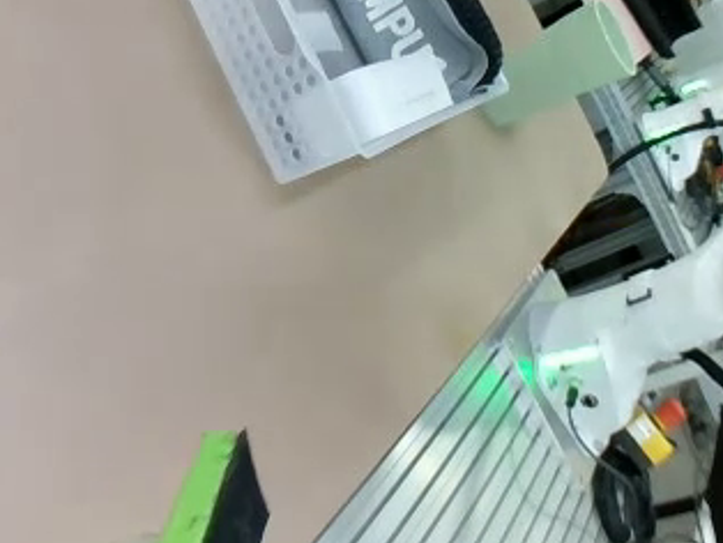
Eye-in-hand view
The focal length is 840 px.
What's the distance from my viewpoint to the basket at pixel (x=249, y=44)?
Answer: approximately 0.512 m
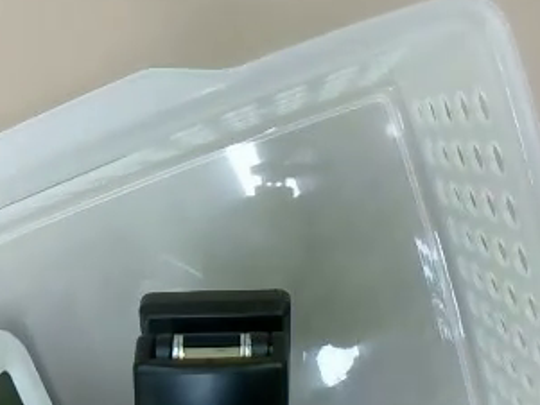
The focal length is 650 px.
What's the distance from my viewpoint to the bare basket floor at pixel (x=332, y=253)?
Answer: approximately 0.207 m
